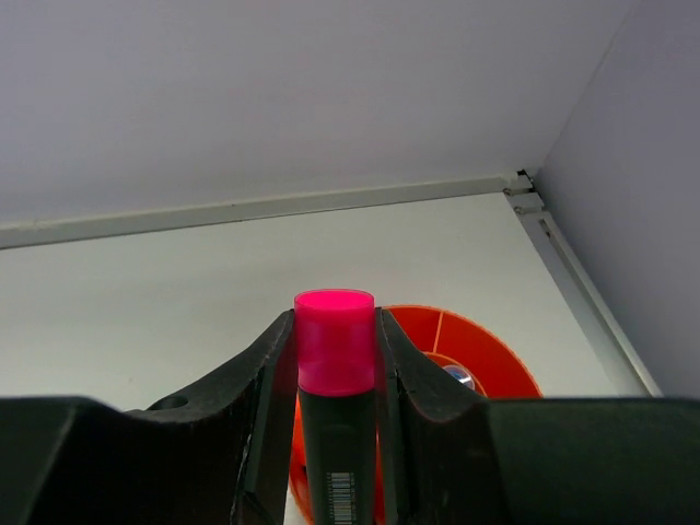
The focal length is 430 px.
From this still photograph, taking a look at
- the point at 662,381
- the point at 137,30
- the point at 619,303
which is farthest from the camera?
the point at 619,303

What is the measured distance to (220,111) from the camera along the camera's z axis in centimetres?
36.7

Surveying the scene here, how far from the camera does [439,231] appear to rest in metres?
0.437

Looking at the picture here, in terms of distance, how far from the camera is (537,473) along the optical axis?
0.030 metres

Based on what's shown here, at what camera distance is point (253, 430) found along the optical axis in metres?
0.072

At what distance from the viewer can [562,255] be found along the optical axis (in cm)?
45.3

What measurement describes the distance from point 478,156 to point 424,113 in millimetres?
99

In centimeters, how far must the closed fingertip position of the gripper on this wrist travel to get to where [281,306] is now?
22.9

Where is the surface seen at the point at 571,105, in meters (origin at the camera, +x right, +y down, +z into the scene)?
(0.228, -0.166, 0.445)

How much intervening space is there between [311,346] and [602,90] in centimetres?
41.8

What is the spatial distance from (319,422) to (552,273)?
36.4 centimetres

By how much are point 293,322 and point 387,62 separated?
1.001ft

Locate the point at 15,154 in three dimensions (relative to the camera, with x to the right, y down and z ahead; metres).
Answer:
(-0.280, -0.092, 0.356)

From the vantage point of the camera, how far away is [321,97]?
379mm

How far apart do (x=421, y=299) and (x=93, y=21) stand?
32.5cm

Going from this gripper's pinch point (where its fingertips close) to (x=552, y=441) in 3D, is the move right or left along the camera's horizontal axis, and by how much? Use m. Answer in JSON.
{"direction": "right", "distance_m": 0.020}

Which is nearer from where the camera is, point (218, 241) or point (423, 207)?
point (218, 241)

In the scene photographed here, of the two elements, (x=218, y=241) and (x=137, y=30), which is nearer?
(x=137, y=30)

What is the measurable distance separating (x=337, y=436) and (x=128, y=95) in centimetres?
32.3

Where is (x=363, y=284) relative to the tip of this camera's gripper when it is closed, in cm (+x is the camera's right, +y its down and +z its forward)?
(1.6, -0.2, 24.1)

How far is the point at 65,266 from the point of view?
14.92 inches

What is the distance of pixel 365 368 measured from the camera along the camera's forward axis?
13.8 cm

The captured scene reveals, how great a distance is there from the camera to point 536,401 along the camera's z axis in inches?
1.34

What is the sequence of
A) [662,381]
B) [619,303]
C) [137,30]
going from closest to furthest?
[137,30] → [662,381] → [619,303]

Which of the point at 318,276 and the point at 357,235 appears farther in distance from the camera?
the point at 357,235

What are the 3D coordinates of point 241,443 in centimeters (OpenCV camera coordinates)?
(-1.7, 2.7, 6.5)

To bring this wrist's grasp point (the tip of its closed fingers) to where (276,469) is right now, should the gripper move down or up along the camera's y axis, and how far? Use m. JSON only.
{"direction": "down", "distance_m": 0.024}
